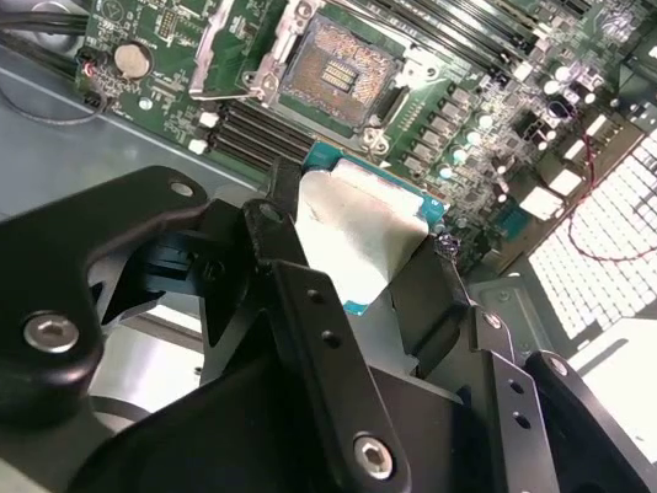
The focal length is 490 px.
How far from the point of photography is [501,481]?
70 mm

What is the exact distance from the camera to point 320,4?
268 millimetres

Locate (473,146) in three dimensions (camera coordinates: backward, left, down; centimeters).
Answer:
(-31.8, -9.4, -6.5)

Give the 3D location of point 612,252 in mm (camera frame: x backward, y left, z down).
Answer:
(-264, -154, 3)

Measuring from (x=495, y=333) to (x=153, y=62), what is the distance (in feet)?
0.87

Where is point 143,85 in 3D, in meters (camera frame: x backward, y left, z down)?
(-0.300, 0.115, -0.100)

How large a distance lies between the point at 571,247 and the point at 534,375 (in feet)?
0.69

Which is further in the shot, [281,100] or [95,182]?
[281,100]

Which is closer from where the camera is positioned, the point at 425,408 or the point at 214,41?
the point at 425,408

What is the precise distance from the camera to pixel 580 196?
11.88 inches

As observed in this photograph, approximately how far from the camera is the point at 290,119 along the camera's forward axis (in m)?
0.31

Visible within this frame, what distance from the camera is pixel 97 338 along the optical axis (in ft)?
0.21

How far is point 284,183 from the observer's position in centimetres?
13.3

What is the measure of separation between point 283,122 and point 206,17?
0.07 m

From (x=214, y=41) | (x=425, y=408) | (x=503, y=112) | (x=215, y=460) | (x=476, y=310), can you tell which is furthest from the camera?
(x=503, y=112)

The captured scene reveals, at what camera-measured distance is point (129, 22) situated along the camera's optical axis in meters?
0.28

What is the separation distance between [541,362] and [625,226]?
0.19m

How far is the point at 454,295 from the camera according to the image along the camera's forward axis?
12.6cm

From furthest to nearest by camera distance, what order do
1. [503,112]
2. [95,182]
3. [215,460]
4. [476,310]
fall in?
[503,112]
[95,182]
[476,310]
[215,460]

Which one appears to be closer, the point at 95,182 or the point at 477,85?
the point at 95,182

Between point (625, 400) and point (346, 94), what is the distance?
0.45m

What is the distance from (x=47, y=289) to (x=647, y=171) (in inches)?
11.61

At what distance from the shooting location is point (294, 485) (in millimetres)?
62
